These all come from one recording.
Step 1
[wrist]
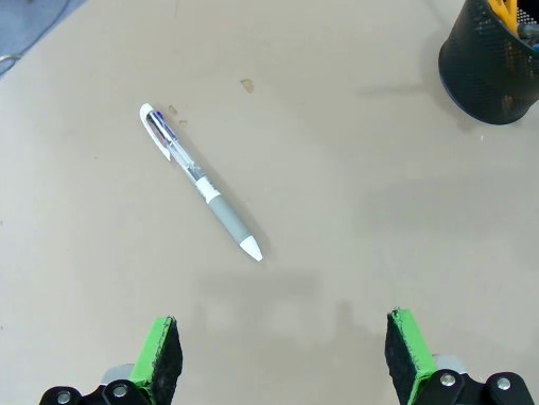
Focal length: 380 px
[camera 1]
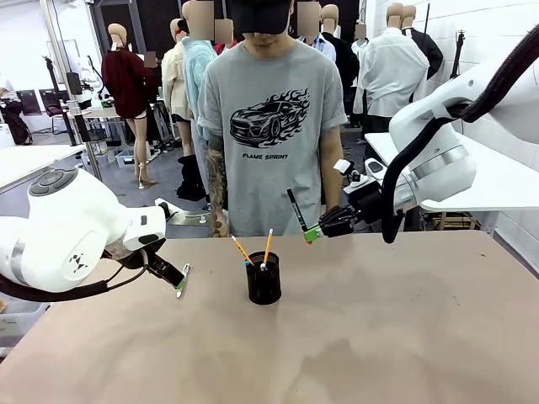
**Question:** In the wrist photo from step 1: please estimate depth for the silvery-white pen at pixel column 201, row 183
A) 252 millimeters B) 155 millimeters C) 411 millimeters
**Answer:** A)

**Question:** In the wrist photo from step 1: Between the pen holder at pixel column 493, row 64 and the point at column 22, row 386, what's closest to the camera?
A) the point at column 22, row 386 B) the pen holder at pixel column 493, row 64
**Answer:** B)

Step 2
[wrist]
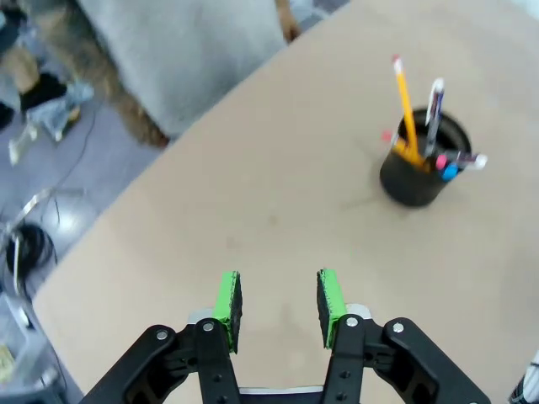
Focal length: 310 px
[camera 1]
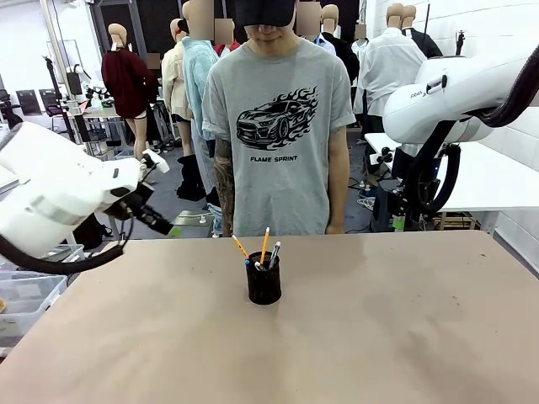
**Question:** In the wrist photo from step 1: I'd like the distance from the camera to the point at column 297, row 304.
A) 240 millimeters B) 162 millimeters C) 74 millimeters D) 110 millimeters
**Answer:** A)

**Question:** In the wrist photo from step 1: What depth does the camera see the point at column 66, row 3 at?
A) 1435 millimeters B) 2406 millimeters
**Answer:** A)

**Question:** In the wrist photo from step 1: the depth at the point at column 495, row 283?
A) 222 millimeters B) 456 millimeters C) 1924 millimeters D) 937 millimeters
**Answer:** A)

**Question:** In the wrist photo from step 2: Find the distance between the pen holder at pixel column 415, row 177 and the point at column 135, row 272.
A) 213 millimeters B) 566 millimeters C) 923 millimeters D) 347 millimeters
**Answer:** D)

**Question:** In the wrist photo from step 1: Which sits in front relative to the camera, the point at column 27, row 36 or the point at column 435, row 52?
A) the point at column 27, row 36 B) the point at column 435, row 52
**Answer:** B)

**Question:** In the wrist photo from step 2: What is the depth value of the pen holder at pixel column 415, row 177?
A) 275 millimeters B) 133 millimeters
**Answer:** A)

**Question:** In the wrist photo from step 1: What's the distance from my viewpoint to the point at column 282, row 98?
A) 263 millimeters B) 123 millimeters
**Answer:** A)

